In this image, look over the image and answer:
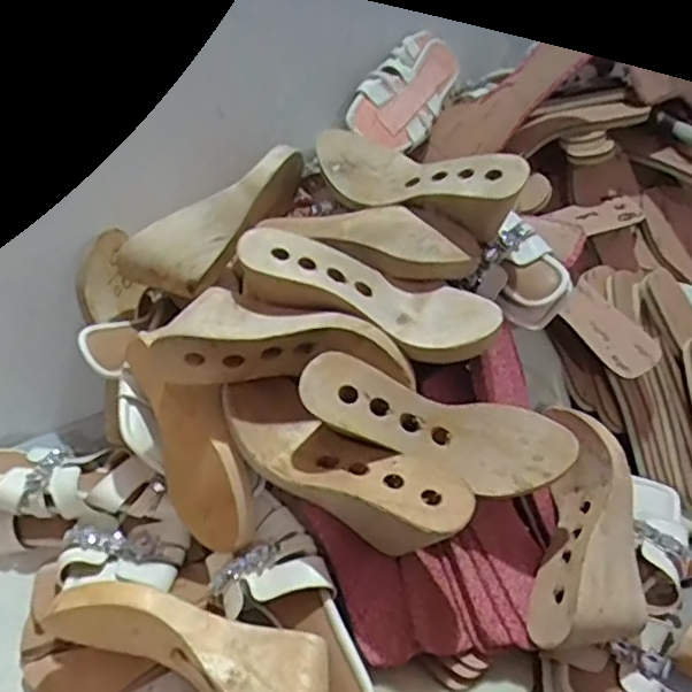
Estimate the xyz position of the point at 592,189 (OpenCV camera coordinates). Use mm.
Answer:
(266, -169, 717)

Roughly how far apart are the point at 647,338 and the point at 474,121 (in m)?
0.299

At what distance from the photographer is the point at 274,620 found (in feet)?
1.840

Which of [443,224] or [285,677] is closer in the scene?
[285,677]

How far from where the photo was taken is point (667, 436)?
658mm

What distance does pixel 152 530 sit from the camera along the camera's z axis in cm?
62.8

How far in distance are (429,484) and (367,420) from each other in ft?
0.227

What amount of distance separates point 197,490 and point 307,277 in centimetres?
20.6

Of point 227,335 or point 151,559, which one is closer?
point 227,335

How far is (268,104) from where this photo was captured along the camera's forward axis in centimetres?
72.9

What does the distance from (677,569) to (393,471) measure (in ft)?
0.922

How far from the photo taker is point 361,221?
0.612 m

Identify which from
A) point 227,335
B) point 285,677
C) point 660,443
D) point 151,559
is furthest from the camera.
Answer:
point 660,443

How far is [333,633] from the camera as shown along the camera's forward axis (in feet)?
1.722

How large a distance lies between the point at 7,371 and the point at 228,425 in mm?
325

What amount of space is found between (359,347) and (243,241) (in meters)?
0.134

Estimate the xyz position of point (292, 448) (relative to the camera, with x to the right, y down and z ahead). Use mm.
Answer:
(-46, 88, 569)

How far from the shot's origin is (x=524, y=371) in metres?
0.663

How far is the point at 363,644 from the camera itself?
53.4 cm

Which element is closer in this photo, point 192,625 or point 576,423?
point 192,625

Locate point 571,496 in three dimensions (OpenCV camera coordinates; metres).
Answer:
(0.208, 0.138, 0.611)

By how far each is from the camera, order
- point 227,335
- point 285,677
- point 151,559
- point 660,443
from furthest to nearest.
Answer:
point 660,443 > point 151,559 > point 227,335 > point 285,677

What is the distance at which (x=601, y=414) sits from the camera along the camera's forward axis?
2.220 ft
